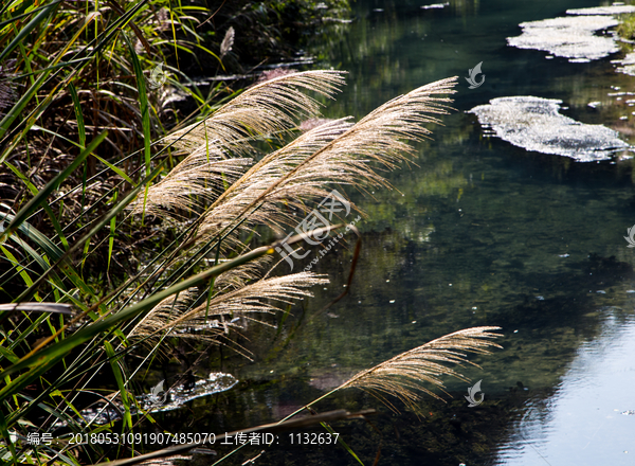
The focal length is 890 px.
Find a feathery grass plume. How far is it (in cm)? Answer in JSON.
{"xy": [330, 159], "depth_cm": 122.8}
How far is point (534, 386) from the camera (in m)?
1.779
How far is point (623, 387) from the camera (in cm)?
175.7
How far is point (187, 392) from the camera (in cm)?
181.8
